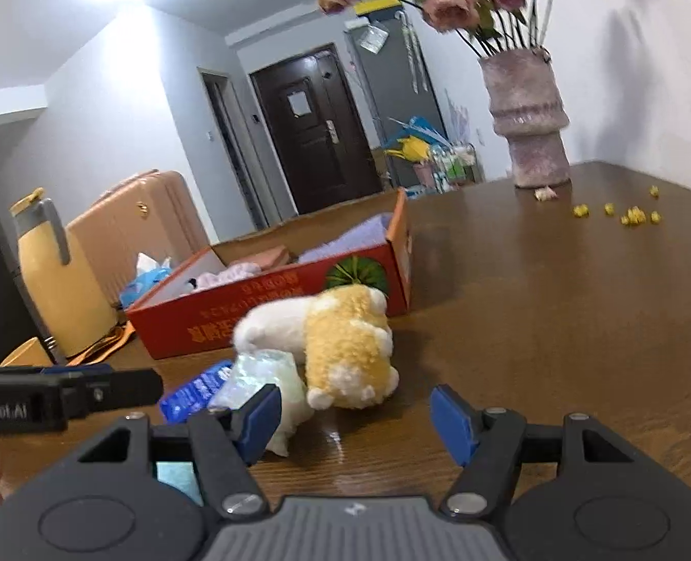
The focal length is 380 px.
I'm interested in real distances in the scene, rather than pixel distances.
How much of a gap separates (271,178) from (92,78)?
247.6 centimetres

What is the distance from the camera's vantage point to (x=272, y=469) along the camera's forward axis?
20.8cm

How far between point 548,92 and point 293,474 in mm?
606

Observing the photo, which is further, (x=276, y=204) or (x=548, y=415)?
(x=276, y=204)

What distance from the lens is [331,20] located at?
3.903m

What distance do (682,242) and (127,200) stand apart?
857 mm

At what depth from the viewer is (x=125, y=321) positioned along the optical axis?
0.616 meters

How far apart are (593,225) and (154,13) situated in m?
3.603

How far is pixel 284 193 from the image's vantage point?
4743mm

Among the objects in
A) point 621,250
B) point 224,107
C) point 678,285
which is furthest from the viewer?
point 224,107

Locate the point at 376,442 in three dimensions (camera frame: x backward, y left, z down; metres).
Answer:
(-0.205, -0.018, 0.093)

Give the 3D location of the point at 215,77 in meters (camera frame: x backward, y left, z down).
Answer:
(-3.468, 1.388, -2.170)

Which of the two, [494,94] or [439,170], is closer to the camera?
[494,94]

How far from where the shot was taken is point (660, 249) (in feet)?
0.893

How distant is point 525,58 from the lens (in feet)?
1.527

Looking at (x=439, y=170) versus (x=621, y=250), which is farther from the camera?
(x=439, y=170)

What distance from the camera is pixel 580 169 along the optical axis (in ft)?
1.985

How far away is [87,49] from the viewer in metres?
2.304

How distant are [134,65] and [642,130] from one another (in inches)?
128.75

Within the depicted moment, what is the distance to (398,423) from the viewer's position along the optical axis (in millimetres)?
213

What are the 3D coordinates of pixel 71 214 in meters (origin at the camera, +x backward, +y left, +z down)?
(-2.904, 2.602, -0.660)

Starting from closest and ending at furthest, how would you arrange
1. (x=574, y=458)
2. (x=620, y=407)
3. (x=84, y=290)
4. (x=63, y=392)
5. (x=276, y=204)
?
(x=574, y=458) < (x=63, y=392) < (x=620, y=407) < (x=84, y=290) < (x=276, y=204)

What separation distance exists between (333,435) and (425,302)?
0.160m
